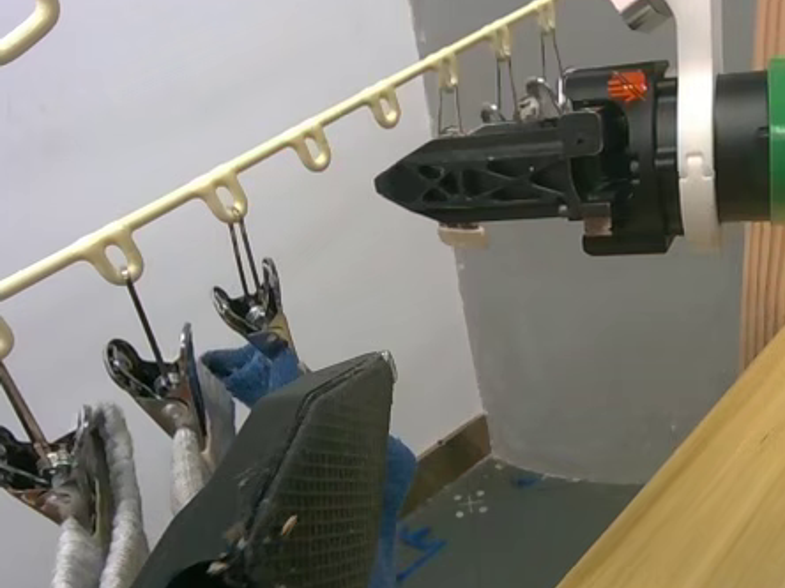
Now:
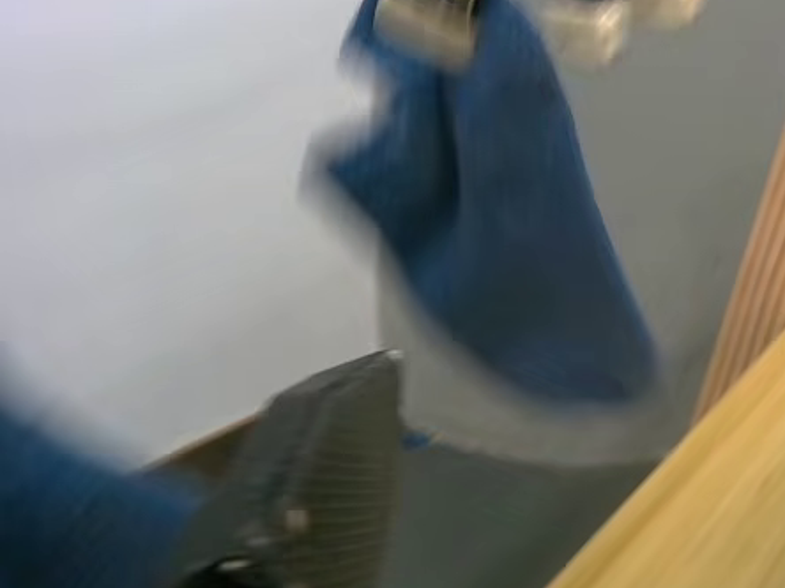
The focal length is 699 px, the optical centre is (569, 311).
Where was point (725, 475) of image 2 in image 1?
[712, 440]
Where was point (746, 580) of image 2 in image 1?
[726, 503]
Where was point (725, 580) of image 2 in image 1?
[710, 505]
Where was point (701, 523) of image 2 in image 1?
[693, 473]
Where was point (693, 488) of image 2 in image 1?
[688, 451]
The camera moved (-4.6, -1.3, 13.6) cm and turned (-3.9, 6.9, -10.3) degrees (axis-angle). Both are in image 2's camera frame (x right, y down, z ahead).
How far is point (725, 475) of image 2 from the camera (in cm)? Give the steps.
In image 1: (712, 440)
Lens distortion: small
With the camera's turn undone = (712, 440) rotated by (3.9, -6.9, 10.3) degrees = (605, 405)
Disparity in x = 605 - 725 = -120 px
Pixels from centre = 605 - 569 = 36 px
Depth = (focal length · move right - pixels from centre · move ahead) / disparity = (699 · (-4.6) - 36 · 13.6) / (-120) = (-3215.4 - 489.6) / (-120) = -3705 / (-120) = 30.9 cm
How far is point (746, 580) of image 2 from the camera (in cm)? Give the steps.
In image 1: (726, 503)
Lens distortion: small
With the camera's turn undone = (726, 503) rotated by (3.9, -6.9, 10.3) degrees = (607, 467)
Disparity in x = 607 - 746 = -139 px
Pixels from centre = 607 - 569 = 38 px
Depth = (focal length · move right - pixels from centre · move ahead) / disparity = (699 · (-4.6) - 38 · 13.6) / (-139) = (-3215.4 - 516.8) / (-139) = -3732.2 / (-139) = 26.9 cm
